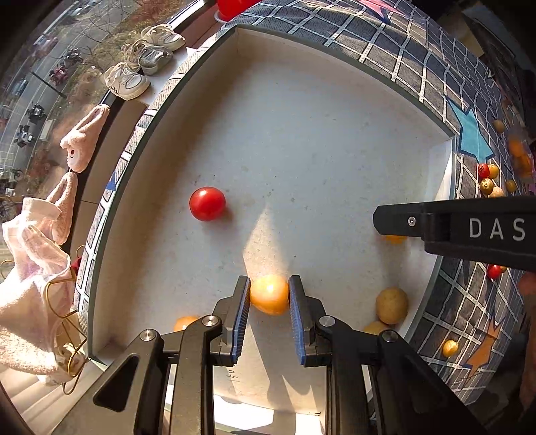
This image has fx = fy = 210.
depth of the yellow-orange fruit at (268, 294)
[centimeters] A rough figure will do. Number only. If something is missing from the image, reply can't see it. 11
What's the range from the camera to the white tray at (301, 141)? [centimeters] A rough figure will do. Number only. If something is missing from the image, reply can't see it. 14
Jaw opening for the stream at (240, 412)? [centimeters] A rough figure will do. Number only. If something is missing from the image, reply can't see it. can't see it
